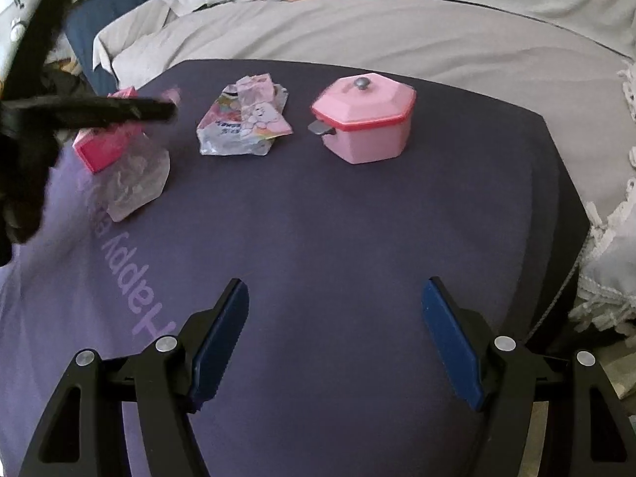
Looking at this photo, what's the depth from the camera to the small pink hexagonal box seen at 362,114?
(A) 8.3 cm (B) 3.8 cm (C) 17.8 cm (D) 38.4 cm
C
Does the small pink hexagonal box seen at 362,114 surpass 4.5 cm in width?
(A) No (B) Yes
B
